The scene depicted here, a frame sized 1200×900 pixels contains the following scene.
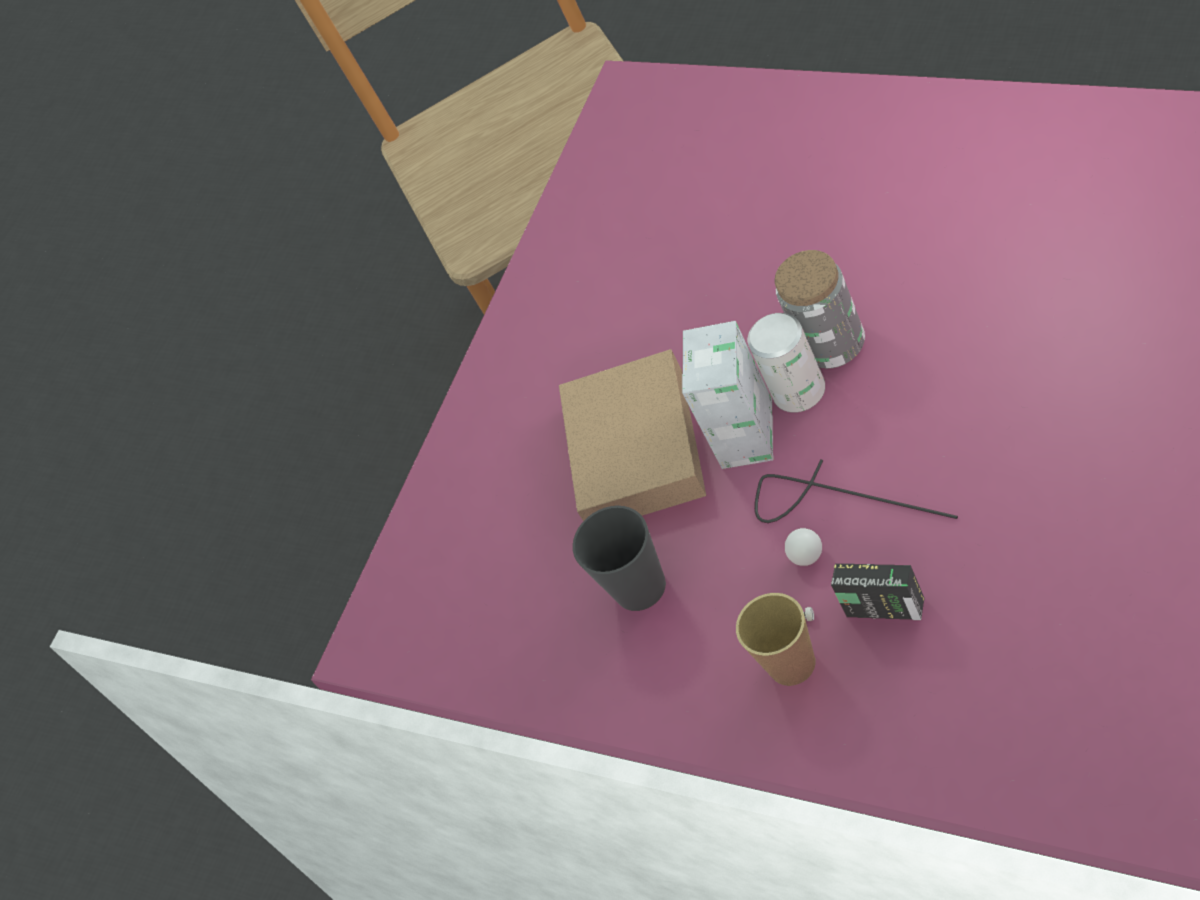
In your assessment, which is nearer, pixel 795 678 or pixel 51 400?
pixel 795 678

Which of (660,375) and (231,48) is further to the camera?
(231,48)

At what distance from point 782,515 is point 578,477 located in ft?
0.842

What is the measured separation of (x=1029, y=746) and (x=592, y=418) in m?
0.693

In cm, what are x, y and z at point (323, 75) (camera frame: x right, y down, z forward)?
(-60.4, -81.7, 454.2)

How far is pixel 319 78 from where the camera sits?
454.1 cm

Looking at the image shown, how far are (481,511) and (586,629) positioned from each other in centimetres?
24.2

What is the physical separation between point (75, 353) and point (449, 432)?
1.851 m

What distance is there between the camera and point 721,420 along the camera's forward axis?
2.437m

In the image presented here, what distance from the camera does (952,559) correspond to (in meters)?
2.344

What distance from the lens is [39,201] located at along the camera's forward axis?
462.7cm

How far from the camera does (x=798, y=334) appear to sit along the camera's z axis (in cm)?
244.0

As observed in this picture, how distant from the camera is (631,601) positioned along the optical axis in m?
2.422

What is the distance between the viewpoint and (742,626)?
2286mm

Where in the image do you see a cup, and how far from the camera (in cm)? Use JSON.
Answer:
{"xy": [777, 637], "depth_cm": 233.7}

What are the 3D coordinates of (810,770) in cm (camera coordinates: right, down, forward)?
(22.8, 34.8, 225.7)

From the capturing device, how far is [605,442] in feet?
8.339
